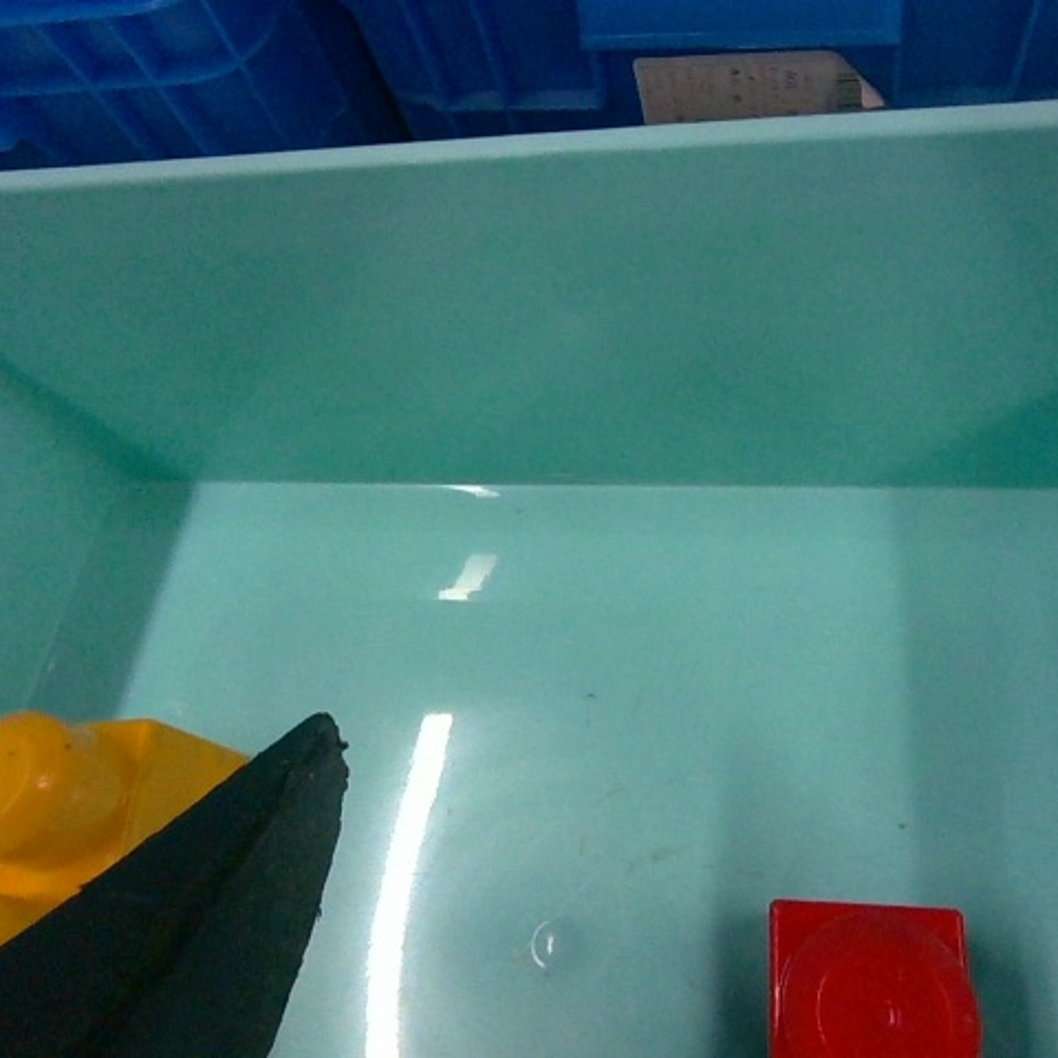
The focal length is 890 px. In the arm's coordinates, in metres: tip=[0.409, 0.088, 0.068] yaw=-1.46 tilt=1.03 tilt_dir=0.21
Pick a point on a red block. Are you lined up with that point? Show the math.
Red block: pixel (873, 975)
Spot straight below the gripper: (752, 873)
Offset right in the picture ≈ 0.019 m
Offset up in the picture ≈ -0.021 m
Picture right, in the arm's axes = (cos(yaw), sin(yaw)) = (cos(-1.46), sin(-1.46)) = (0.111, -0.994)
Picture up, in the arm's axes = (-sin(yaw), cos(yaw)) = (0.994, 0.111)
Move = offset right * picture right + offset up * picture up = 0.019 * (0.111, -0.994) + (-0.021) * (0.994, 0.111) = (-0.019, -0.021) m
Target = tip + move = (0.409, 0.088) + (-0.019, -0.021) = (0.390, 0.067) m
Length of the move = sqrt((-0.019)^2 + (-0.021)^2) = 0.028 m
Lined up (within 0.02 m)? 0.028 >= 0.02, so no
